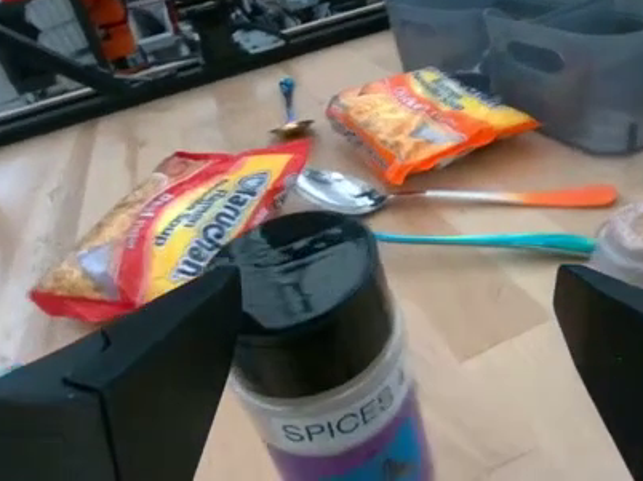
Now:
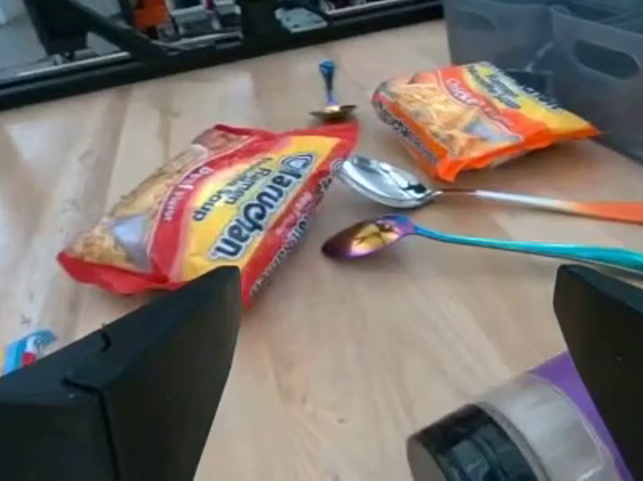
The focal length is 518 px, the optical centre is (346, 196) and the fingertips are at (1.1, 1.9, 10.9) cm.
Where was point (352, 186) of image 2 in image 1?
[307, 198]
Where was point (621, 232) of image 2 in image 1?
[561, 217]
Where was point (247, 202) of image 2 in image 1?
[205, 223]
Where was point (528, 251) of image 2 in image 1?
[474, 244]
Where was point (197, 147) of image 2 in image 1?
[158, 176]
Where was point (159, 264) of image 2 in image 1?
[125, 290]
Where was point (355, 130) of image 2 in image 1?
[309, 145]
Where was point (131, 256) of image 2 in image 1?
[99, 286]
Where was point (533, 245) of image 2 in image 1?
[480, 238]
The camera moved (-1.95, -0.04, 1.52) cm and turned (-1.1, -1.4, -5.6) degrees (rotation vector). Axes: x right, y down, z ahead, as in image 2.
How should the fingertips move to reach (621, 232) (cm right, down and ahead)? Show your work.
Same point in image 1: (561, 217)
Lens distortion: small
Without the rotation = (561, 217) rotated by (1.1, 1.4, 5.6) degrees = (573, 229)
Shift in x = 573 - 621 = -48 px
Pixels from centre = 573 - 346 = 227 px
Depth = (focal length * move right - pixels from centre * move ahead) / shift = (518 * (-1.95) - 227 * 1.52) / (-48) = (-1010.1 - 345.04) / (-48) = -1355.14 / (-48) = 28.2 cm
Right of the camera ≈ 15.1 cm
Down from the camera ≈ 2.0 cm
From the fingertips = (right, down, depth) - fingertips = (15.1, 2.0, 28.2) - (1.1, 1.9, 10.9) = (14.0, 0.1, 17.3) cm
Would the fingertips close on that exact spot? no
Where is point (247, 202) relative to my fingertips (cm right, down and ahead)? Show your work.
Same point in image 1: (205, 223)
Lens distortion: small
Without the rotation = (205, 223) rotated by (1.1, 1.4, 5.6) degrees = (217, 200)
Shift in x = 217 - 247 = -30 px
Pixels from centre = 217 - 346 = -129 px
Depth = (focal length * move right - pixels from centre * move ahead) / shift = (518 * (-1.95) - (-129) * 1.52) / (-30) = (-1010.1 - (-196.08)) / (-30) = -814.02 / (-30) = 27.1 cm
Right of the camera = (x - centre x) * depth / focal length = (247 - 346) * 27.1 / 518 = -5.2 cm
Down from the camera = (y - centre y) * depth / focal length = (202 - 196) * 27.1 / 518 = 0.3 cm
From the fingertips = (right, down, depth) - fingertips = (-5.2, 0.3, 27.1) - (1.1, 1.9, 10.9) = (-6.3, -1.6, 16.2) cm
Would the fingertips close on that exact spot? no
